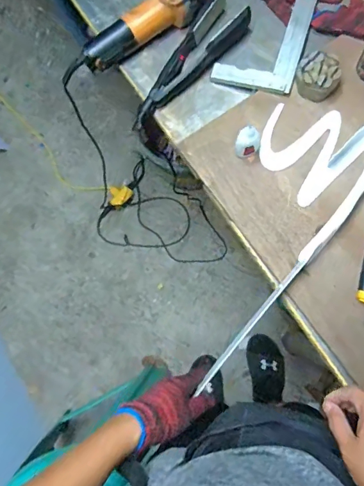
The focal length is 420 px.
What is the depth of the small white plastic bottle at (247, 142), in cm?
71.2
